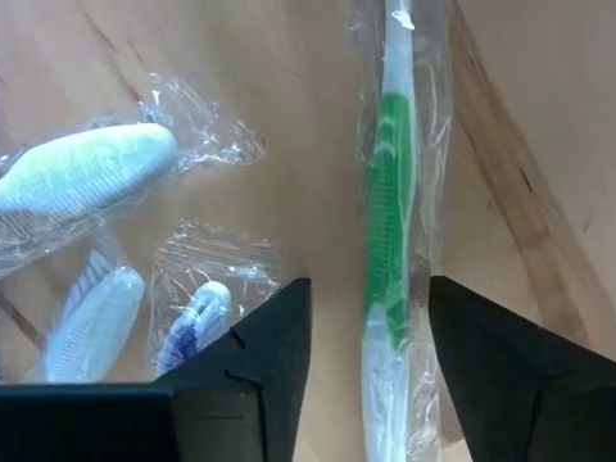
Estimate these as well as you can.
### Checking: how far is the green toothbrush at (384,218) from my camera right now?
It's 0.093 metres away.

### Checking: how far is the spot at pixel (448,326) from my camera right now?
It's 0.090 metres away.

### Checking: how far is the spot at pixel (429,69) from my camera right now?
It's 0.088 metres away.

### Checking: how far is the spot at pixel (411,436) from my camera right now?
It's 0.108 metres away.

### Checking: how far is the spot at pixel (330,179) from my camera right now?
It's 0.092 metres away.

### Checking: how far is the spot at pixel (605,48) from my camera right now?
It's 0.094 metres away.

